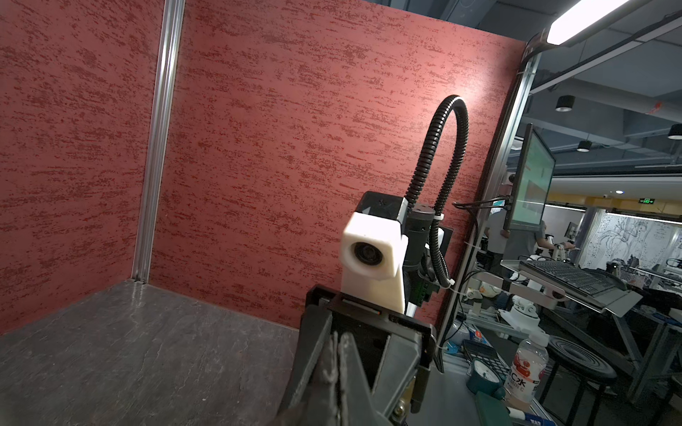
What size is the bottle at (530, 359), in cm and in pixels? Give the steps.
True size: about 20.3 cm
Edges: (513, 406), (541, 332)
Size in pixels = sqrt((541 - 513)^2 + (406 - 332)^2) = 79 px
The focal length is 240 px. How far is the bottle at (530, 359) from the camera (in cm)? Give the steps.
Depth = focal length * true size / size in pixels = 240 * 20.3 / 79 = 61.7 cm
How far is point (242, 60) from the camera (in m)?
0.72
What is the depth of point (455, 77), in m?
0.69
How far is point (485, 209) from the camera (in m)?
0.70
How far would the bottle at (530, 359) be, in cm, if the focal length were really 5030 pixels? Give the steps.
Depth = focal length * true size / size in pixels = 5030 * 20.3 / 79 = 1292.5 cm
